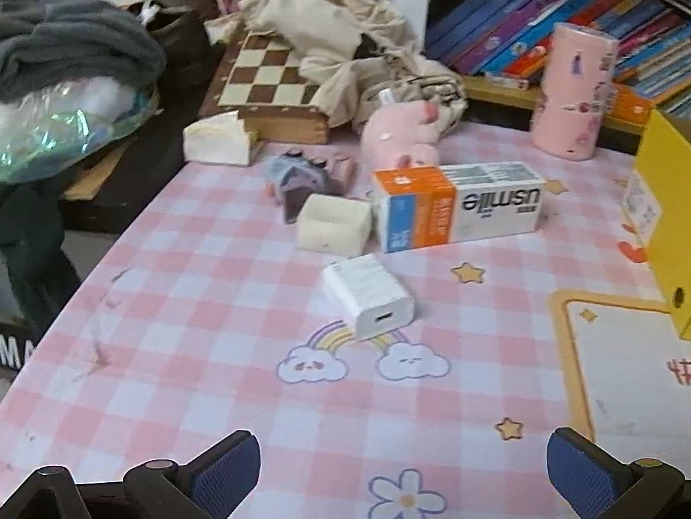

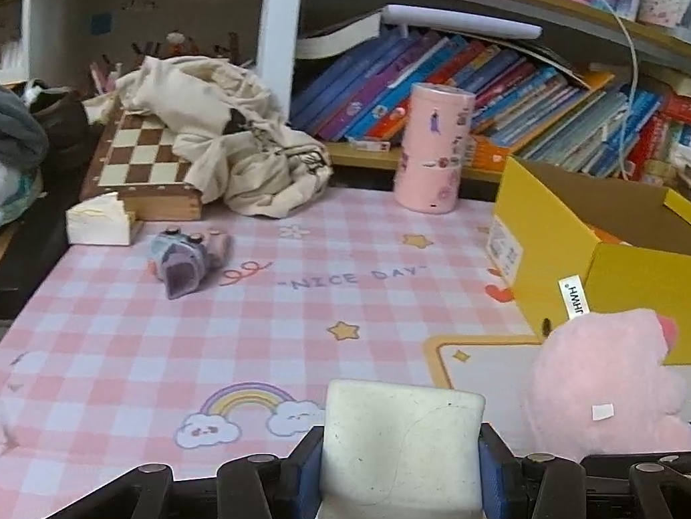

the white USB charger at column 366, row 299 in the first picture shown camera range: 313 millimetres
